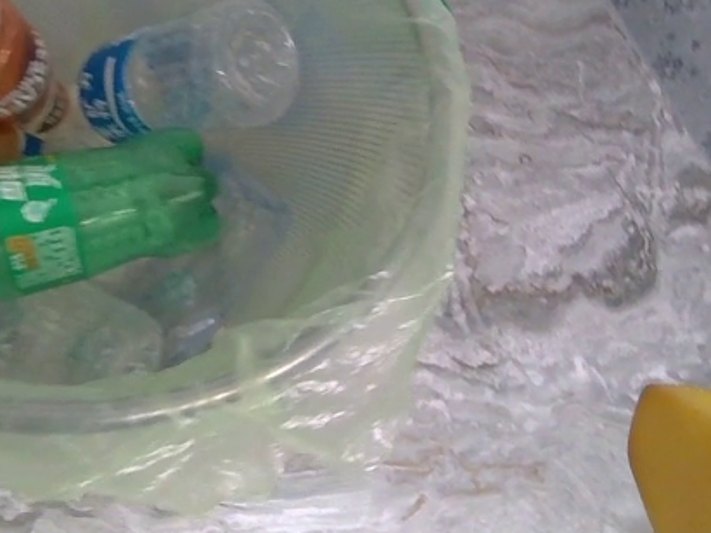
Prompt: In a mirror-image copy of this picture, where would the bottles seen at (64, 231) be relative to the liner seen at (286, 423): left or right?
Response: right

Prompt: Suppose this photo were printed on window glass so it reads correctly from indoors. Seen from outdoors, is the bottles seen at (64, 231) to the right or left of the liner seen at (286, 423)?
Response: right

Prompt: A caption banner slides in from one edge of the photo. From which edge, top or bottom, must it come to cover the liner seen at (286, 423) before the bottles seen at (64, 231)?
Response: bottom

